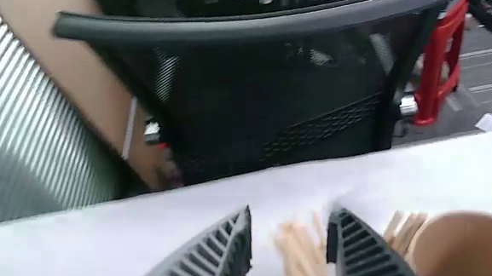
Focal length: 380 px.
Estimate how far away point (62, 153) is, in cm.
102.1
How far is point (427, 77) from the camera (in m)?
1.407
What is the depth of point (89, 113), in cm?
118.0
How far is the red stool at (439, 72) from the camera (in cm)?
134.9
